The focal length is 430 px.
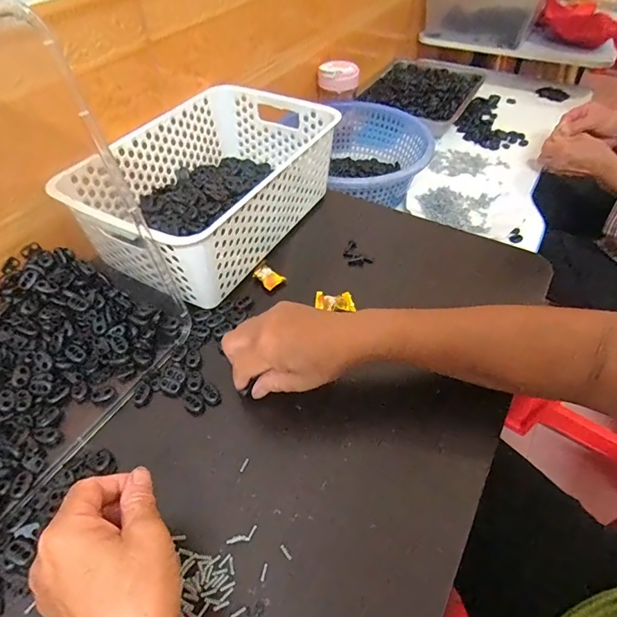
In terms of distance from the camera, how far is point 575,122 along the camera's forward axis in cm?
76.5

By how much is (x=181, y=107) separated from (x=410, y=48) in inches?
37.18

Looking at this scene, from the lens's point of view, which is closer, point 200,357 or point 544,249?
point 200,357

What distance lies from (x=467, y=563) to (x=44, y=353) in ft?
1.61

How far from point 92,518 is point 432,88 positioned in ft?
3.39

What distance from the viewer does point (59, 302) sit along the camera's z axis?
0.42 meters

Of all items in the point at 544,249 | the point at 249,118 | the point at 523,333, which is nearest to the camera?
the point at 523,333

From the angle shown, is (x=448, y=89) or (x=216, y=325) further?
(x=448, y=89)

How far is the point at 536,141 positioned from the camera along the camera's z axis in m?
0.89

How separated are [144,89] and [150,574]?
514mm

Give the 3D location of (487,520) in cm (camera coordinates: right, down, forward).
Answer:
(20.3, 24.1, 48.7)

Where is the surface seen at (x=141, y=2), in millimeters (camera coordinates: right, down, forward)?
(-186, -342, 479)

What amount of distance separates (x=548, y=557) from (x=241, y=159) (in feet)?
2.13

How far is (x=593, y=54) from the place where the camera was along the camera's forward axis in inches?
39.58

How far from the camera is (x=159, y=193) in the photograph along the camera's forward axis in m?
0.55

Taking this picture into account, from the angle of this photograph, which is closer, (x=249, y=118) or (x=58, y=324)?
(x=58, y=324)

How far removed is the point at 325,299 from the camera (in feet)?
1.51

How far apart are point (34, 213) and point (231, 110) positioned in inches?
12.26

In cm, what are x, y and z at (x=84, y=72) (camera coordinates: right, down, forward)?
(-23.6, -24.9, 45.2)

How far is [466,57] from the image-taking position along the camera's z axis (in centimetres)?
117.7

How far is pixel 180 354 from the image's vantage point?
0.43 meters

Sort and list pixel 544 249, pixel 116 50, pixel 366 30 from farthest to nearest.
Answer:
pixel 366 30, pixel 544 249, pixel 116 50

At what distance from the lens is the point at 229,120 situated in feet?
2.09
